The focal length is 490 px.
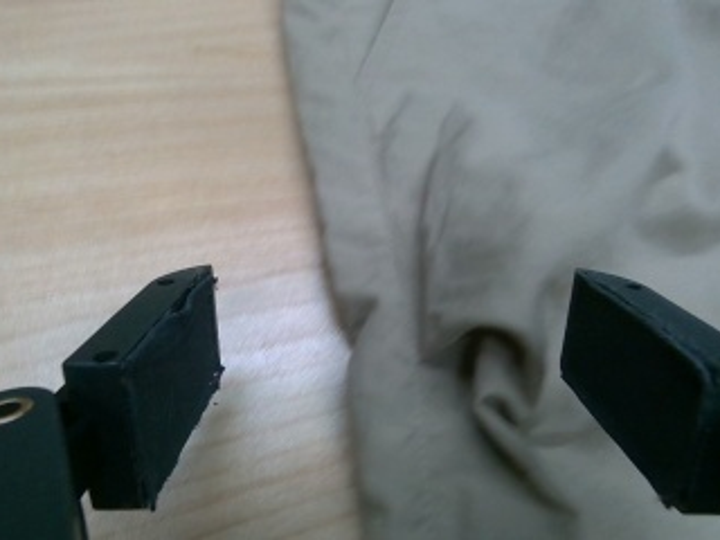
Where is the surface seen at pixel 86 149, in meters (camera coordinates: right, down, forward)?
(-0.082, -0.036, 0.144)

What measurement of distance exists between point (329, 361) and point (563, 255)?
63mm

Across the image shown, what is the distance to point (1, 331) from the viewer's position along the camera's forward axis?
0.112 m

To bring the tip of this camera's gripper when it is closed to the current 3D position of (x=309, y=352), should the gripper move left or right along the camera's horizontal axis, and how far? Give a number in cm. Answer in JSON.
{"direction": "left", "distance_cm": 1.8}

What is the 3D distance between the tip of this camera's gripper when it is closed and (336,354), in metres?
0.019

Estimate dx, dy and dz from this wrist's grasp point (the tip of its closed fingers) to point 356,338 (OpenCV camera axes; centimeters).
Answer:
(-0.7, 0.9, 0.8)

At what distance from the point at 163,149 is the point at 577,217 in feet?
0.401

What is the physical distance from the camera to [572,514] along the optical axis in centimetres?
9.7

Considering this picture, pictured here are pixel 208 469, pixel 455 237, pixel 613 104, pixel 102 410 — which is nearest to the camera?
pixel 102 410

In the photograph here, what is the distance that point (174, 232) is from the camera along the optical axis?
13.2 centimetres

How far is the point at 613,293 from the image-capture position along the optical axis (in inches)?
3.31

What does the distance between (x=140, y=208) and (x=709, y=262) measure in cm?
16.7

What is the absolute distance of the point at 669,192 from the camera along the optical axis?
0.161 m

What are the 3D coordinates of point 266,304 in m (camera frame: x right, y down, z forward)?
(-0.024, 0.009, 0.124)

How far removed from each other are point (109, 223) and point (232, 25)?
0.316 feet

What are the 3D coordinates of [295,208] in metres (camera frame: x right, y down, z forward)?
(-0.019, -0.018, 0.141)

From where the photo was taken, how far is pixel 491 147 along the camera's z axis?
0.477 feet

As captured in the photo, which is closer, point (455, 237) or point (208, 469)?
point (208, 469)

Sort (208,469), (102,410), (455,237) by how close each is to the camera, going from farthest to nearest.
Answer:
(455,237) → (208,469) → (102,410)

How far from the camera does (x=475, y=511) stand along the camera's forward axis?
10.4 cm

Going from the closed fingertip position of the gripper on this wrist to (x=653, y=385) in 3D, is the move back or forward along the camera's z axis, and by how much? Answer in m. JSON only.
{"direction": "back", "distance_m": 0.040}

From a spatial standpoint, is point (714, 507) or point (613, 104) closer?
point (714, 507)

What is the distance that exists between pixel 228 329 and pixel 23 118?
9.9cm

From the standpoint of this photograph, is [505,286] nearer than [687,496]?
No

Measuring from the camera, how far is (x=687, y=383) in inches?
2.67

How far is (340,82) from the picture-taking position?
171 millimetres

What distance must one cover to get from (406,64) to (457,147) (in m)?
0.052
